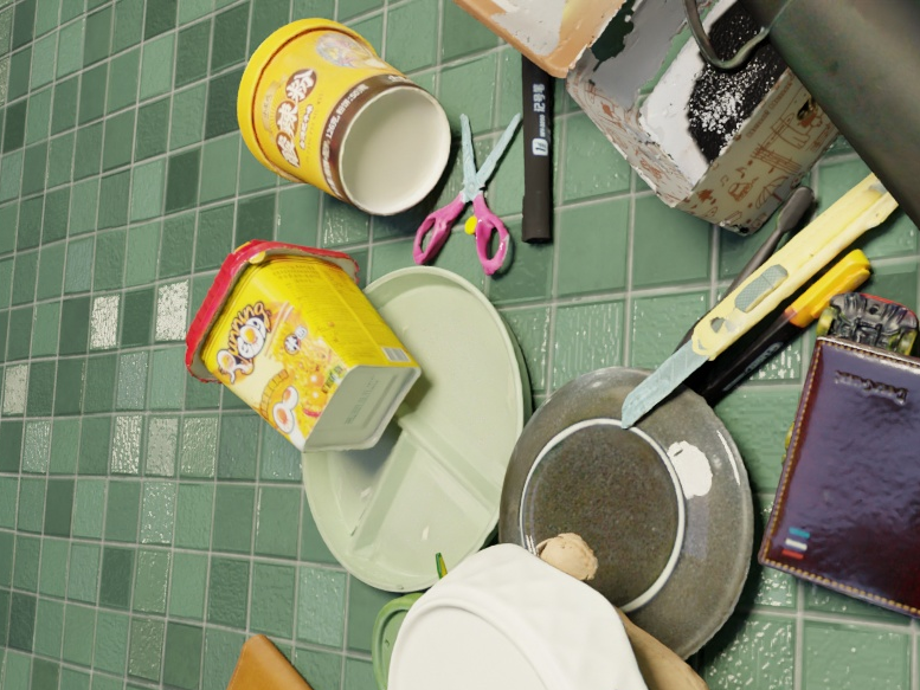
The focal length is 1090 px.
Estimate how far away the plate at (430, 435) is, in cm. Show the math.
Opposite edges: (477, 287), (362, 583)
Real size parallel to the image plane ≈ 22.5 cm
Size in pixels = √((477 - 362)² + (583 - 287)²) = 318 px
Depth = focal length · real size / size in pixels = 1090 · 22.5 / 318 = 77.1 cm
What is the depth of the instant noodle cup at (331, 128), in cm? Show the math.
Opposite edges: (255, 50), (428, 195)
Real size parallel to the image plane ≈ 16.0 cm
Size in pixels = √((428 - 255)² + (195 - 50)²) = 226 px
Depth = focal length · real size / size in pixels = 1090 · 16.0 / 226 = 77.2 cm
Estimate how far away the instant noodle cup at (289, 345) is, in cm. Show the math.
Opposite edges: (215, 277), (399, 406)
Real size parallel to the image plane ≈ 15.5 cm
Size in pixels = √((399 - 215)² + (406 - 277)²) = 225 px
Depth = focal length · real size / size in pixels = 1090 · 15.5 / 225 = 75.1 cm
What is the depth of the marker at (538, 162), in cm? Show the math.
Opposite edges: (538, 66), (538, 244)
Real size parallel to the image plane ≈ 11.9 cm
Size in pixels = 244 - 66 = 178 px
Depth = focal length · real size / size in pixels = 1090 · 11.9 / 178 = 72.9 cm
